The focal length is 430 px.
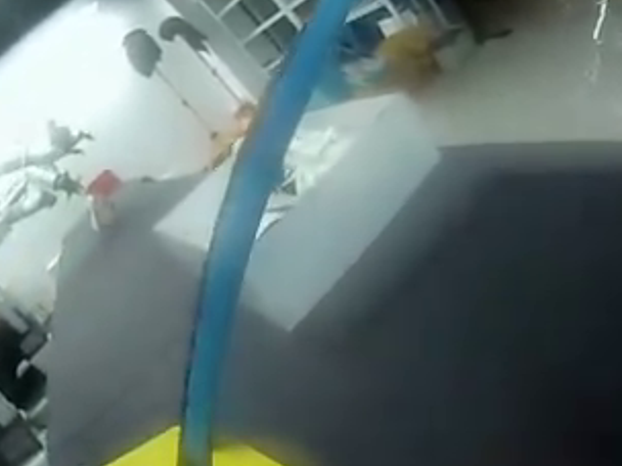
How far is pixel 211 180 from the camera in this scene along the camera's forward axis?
0.735 metres

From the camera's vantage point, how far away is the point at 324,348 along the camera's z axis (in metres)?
0.380

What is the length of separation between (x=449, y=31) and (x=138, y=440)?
3637mm

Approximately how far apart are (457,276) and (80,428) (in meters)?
0.530

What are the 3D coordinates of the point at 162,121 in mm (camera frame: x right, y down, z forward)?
(-1586, -1262, 4472)

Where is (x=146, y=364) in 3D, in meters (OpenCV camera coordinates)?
(-0.225, 0.184, 0.550)

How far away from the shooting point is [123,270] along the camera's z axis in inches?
41.03

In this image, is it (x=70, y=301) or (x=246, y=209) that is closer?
(x=246, y=209)

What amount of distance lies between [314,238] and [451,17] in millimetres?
3611

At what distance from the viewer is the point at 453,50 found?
304.2cm

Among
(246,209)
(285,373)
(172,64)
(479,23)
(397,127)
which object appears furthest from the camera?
(172,64)

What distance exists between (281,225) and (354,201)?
9.1 cm

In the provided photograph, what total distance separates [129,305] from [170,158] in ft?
13.409

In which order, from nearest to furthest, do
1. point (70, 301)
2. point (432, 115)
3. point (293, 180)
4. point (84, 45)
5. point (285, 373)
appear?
point (285, 373)
point (293, 180)
point (70, 301)
point (432, 115)
point (84, 45)

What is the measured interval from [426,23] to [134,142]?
318.7 centimetres

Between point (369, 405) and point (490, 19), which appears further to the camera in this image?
point (490, 19)

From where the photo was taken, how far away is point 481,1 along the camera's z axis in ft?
12.489

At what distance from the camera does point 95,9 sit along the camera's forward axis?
3.963 meters

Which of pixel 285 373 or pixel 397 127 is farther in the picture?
pixel 397 127

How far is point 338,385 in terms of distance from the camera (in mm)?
334

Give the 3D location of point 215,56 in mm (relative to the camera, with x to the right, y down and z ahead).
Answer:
(-1020, -2106, 4721)

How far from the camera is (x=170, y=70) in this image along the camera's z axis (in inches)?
175.64

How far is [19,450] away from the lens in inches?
55.34
